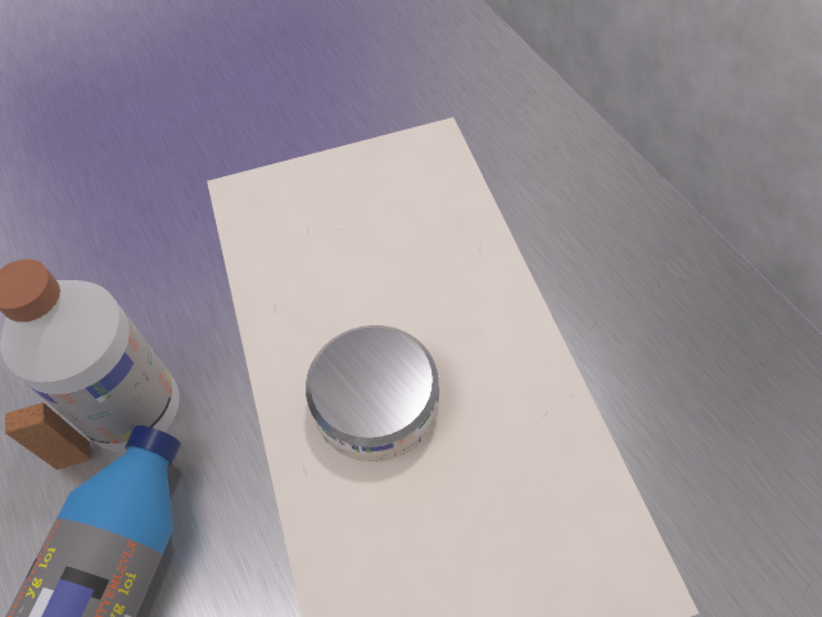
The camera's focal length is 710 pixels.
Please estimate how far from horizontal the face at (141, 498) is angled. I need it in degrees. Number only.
49
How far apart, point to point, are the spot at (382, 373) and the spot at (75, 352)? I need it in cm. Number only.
17.7
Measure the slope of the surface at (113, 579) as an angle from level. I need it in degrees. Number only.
48
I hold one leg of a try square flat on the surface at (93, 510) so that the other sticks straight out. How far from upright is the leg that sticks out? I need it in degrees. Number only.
0
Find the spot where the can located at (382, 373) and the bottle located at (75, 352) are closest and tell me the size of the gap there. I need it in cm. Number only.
9.2
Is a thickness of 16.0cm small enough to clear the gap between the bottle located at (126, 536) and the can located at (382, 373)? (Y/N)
N.
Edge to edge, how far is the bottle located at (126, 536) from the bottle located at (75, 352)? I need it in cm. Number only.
0.5
